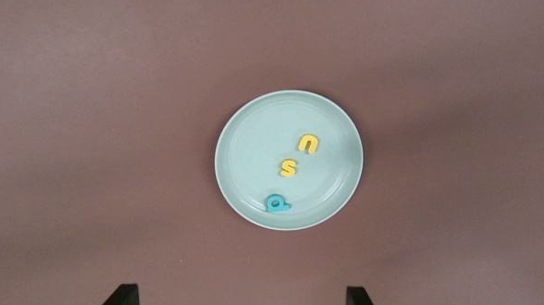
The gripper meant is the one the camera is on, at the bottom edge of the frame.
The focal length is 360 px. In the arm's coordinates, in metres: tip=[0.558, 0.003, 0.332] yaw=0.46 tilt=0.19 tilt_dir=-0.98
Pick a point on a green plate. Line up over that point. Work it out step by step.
Green plate: pixel (260, 148)
Spot straight below the gripper: (251, 135)
Offset right in the picture ≈ 0.010 m
Offset up in the picture ≈ -0.017 m
Picture right, in the arm's axes = (cos(yaw), sin(yaw)) = (cos(0.46), sin(0.46)) = (0.896, 0.444)
Picture up, in the arm's axes = (-sin(yaw), cos(yaw)) = (-0.444, 0.896)
Move = offset right · picture right + offset up · picture up = 0.010 · (0.896, 0.444) + (-0.017) · (-0.444, 0.896) = (0.017, -0.011) m
New position = tip + move = (0.558, 0.003) + (0.017, -0.011) = (0.575, -0.008) m
Distance to move = √(0.017² + (-0.011)²) = 0.02025 m
Lined up already (within 0.02 m)? 0.02025 ≥ 0.02, so no
